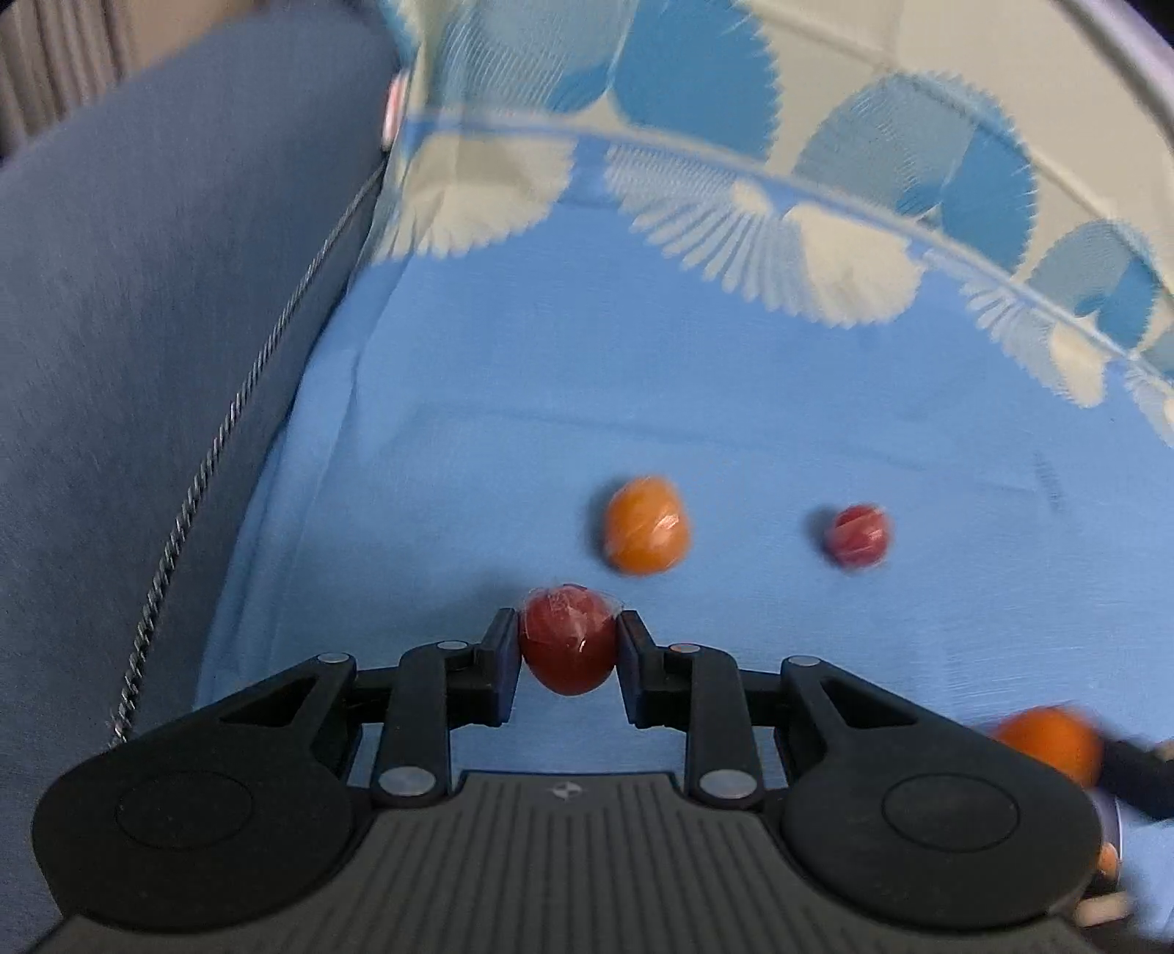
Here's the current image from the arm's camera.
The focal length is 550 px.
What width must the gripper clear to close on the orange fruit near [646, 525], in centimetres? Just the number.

3.6

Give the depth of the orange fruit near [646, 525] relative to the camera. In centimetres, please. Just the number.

21.7

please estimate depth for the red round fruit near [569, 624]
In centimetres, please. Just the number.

14.6

